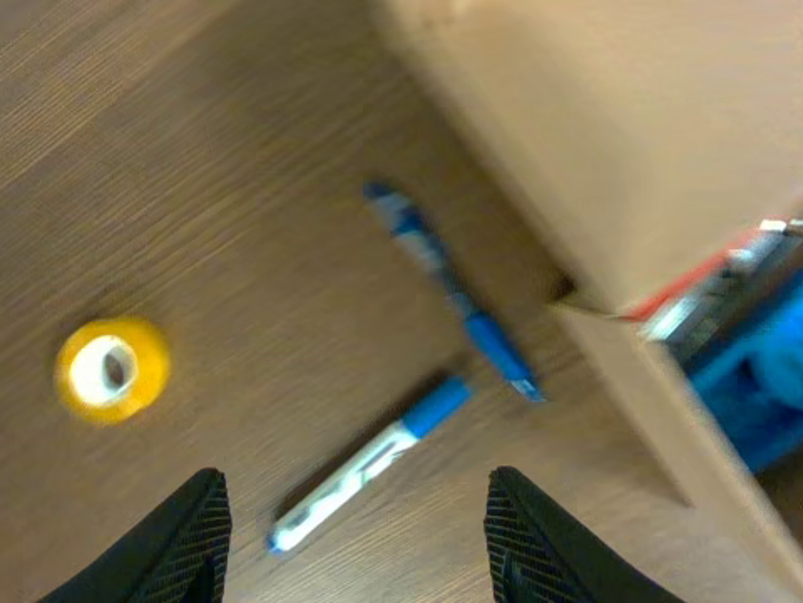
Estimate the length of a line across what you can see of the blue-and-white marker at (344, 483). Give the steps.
True span ~ 14.0 cm
Edges: (269, 547), (464, 383)
Apparent span = sqrt((464 - 269)**2 + (547 - 383)**2) = 255 px
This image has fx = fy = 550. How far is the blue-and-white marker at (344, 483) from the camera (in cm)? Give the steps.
Distance = focal length * true span / apparent span = 550 * 14.0 / 255 = 30.2 cm
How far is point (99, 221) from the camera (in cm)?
31.2
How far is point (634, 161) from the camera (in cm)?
19.0
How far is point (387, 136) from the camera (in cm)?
29.0
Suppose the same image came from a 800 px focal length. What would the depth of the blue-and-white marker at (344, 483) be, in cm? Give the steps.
Distance = focal length * true span / apparent span = 800 * 14.0 / 255 = 43.9 cm
